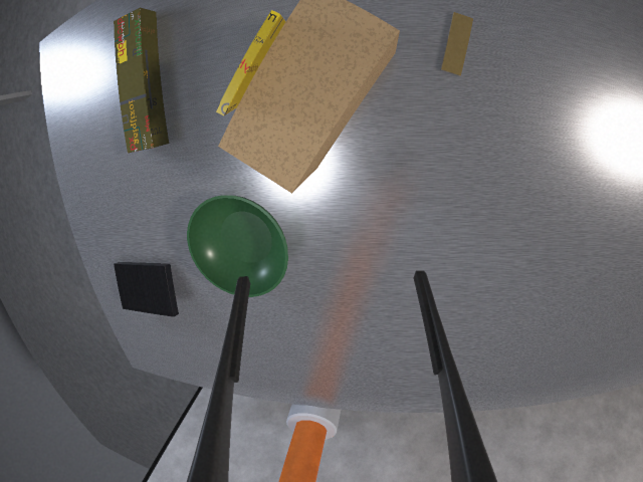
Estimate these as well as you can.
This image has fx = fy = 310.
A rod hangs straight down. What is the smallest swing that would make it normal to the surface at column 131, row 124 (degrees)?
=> 0 degrees
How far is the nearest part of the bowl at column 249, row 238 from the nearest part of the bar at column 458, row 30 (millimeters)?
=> 217 mm
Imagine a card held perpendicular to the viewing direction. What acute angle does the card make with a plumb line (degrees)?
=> 63 degrees
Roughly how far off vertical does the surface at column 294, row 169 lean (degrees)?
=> 90 degrees
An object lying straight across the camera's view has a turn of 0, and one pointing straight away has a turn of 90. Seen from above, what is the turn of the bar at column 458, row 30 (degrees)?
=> 79 degrees
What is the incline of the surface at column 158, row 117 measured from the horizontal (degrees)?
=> 90 degrees
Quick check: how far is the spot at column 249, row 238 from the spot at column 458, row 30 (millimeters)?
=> 313 mm
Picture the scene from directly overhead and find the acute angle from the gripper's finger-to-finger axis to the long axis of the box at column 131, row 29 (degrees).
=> 88 degrees
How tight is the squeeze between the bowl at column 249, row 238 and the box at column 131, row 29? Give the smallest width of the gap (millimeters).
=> 87 mm
